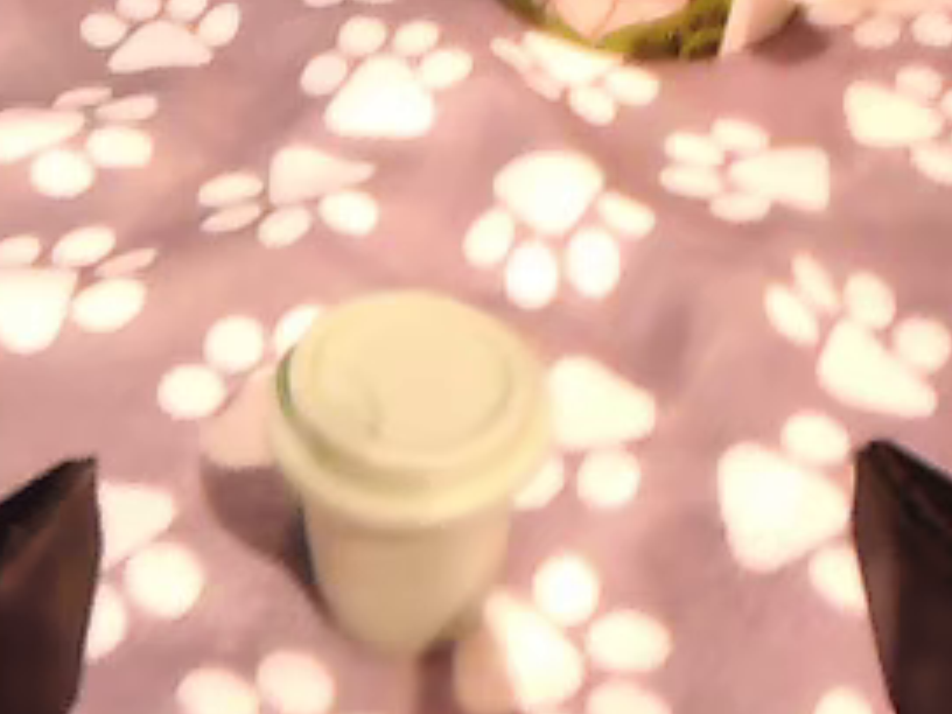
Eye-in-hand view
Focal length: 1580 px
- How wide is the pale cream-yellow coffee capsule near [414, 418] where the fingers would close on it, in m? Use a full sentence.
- The pale cream-yellow coffee capsule near [414, 418] measures 0.031 m across.
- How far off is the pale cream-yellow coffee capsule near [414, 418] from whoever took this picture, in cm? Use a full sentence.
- Along the camera's viewing axis, the pale cream-yellow coffee capsule near [414, 418] is 19.1 cm out.
